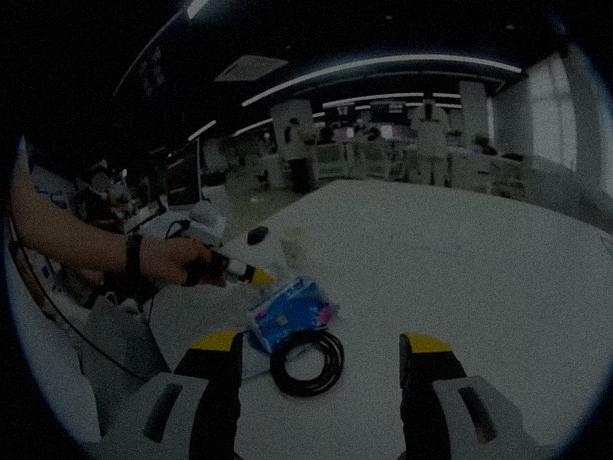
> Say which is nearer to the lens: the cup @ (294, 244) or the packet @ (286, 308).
The packet is closest.
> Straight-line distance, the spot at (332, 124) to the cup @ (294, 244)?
Around 11.8ft.
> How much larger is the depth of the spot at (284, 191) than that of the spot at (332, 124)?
That's about 2.3ft.
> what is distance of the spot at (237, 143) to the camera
15.7ft or so.
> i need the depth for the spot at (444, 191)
Its depth is about 2.7ft.
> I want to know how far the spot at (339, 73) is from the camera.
Close to 12.3ft.
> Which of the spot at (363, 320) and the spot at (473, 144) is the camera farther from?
The spot at (473, 144) lies farther out.
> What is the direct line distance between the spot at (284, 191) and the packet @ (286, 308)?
Roughly 12.7ft.
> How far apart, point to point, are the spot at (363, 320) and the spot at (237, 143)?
I'd say 18.8ft.
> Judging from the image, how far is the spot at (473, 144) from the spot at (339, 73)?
That's roughly 11.6ft.
